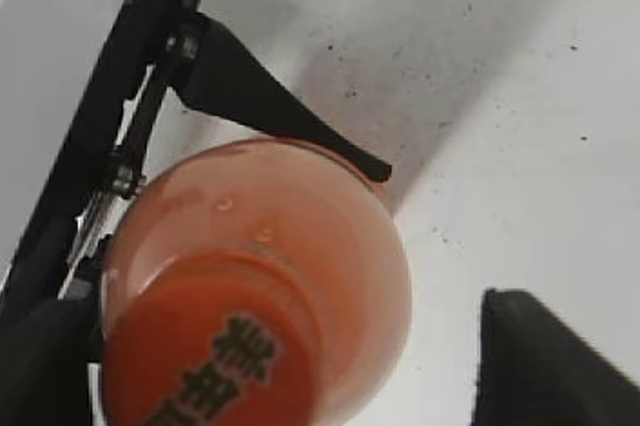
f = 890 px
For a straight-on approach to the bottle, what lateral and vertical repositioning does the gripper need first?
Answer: 0.4 cm to the left, 1.5 cm up
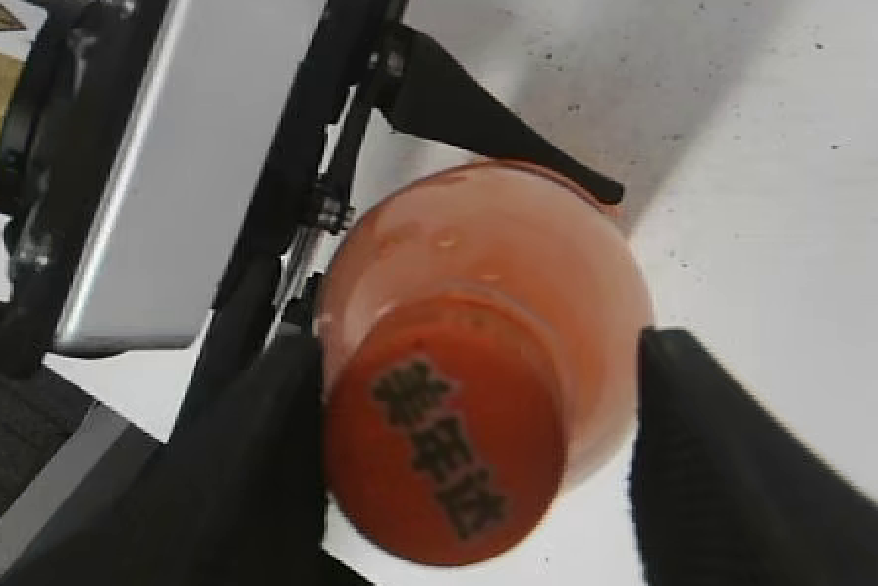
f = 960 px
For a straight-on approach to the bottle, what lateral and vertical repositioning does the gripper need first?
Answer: 0.0 cm to the left, 1.7 cm up
